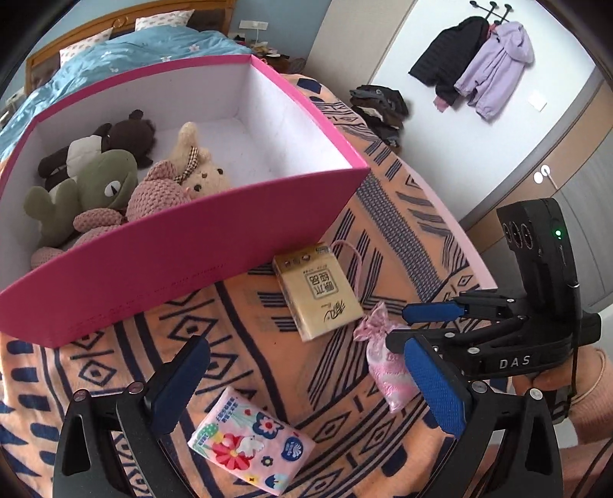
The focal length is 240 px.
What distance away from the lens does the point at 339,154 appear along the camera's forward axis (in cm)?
15.6

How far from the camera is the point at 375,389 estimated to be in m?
0.183

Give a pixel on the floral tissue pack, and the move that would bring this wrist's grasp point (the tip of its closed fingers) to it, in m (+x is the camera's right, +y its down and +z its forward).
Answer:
(251, 446), offset (-0.036, 0.077, -0.014)

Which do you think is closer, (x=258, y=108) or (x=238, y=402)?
(x=238, y=402)

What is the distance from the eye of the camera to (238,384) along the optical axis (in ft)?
0.510

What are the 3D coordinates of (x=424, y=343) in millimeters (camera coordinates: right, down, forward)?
(54, 34, 97)

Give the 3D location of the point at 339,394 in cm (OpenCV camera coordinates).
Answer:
(2.6, 10.2, 17.4)

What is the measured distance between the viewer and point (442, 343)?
13.1 centimetres

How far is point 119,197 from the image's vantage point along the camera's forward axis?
5.56 inches

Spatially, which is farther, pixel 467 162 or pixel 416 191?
pixel 467 162

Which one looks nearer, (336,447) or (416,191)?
(336,447)

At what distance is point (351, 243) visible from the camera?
0.244 metres

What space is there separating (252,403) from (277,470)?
2.01 inches

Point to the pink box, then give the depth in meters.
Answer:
(184, 249), 0.115 meters

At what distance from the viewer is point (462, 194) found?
1103mm

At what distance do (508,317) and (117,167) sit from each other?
0.353 meters

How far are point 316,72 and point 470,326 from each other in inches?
88.72

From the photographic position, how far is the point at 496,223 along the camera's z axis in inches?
38.66

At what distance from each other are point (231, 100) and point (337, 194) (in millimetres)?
234
